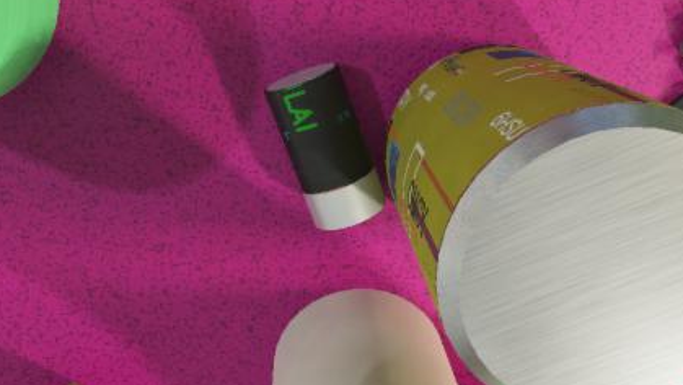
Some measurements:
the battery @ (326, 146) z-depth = 23 cm
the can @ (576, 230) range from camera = 15 cm
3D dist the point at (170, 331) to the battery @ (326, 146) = 10 cm
